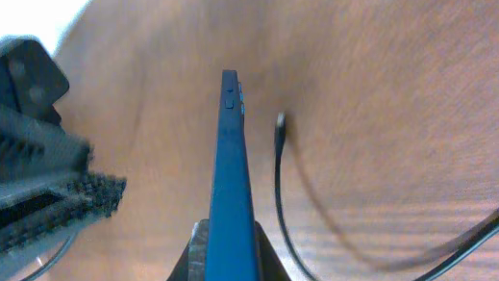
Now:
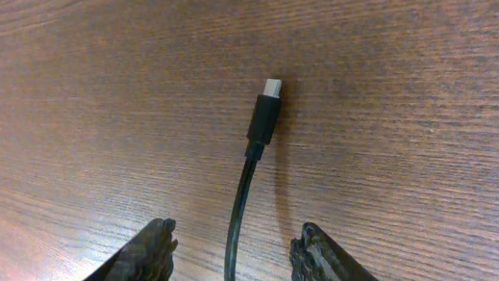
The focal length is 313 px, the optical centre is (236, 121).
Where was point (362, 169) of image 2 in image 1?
[343, 133]
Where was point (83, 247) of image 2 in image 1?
hidden
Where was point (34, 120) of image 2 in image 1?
[158, 171]
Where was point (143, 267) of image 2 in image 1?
on the gripper
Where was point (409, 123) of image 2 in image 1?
[355, 104]
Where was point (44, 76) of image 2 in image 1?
[163, 141]
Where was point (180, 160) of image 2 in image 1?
[253, 162]
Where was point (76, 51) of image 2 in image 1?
[183, 120]
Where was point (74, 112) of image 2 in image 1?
[185, 156]
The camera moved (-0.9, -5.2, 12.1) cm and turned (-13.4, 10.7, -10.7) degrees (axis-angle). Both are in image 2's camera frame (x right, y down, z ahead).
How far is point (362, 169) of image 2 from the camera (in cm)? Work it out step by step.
In image 1: (343, 133)
Lens distortion: small
With the camera's turn undone = (343, 133) rotated by (13.4, -10.7, 10.7) degrees = (285, 74)
Parallax in y = 74 - 169 = -95 px
Pixels from centre = 74 - 121 = -47 px
Depth = (focal length * move down - pixels from centre * move ahead) / parallax = (313 * (-5.2) - (-47) * 12.1) / (-95) = (-1627.6 - (-568.7)) / (-95) = -1058.9 / (-95) = 11.1 cm
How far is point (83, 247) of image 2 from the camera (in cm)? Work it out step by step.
In image 1: hidden, so can't triangulate
Depth: about 23.2 cm
